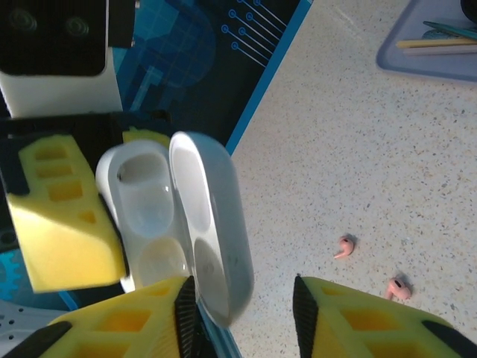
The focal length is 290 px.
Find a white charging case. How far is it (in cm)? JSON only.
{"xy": [173, 201], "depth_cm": 9.6}
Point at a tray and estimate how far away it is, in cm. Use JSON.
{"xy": [451, 67], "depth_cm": 33.4}
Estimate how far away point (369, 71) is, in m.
0.439
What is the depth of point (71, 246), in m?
0.084
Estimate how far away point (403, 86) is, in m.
0.382
